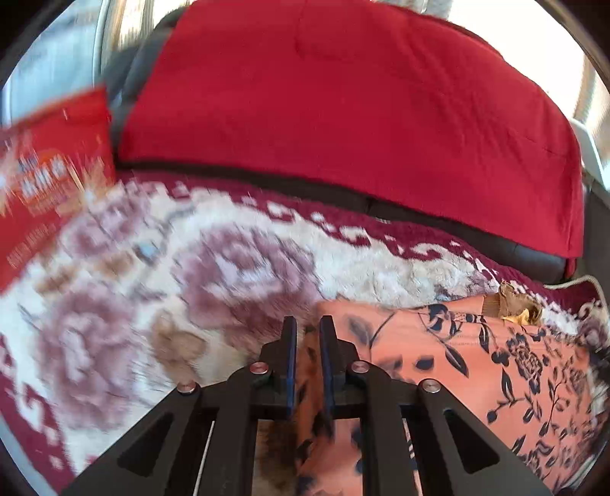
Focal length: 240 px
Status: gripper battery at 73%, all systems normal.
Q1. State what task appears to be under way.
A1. The gripper seems to be handling or about to grasp the orange printed fabric.

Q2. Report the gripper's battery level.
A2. 73%

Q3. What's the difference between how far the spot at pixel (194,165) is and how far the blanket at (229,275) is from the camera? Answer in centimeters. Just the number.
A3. 13.5

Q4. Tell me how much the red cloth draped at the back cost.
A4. Can't tell from the photo.

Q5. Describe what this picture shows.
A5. A dark two-fingered gripper is in front of an orange fabric item with a dark leaf and flower print, which lies on a cream and maroon floral cover, with a red cloth draped over a dark cushioned surface behind and a red bag at the left.

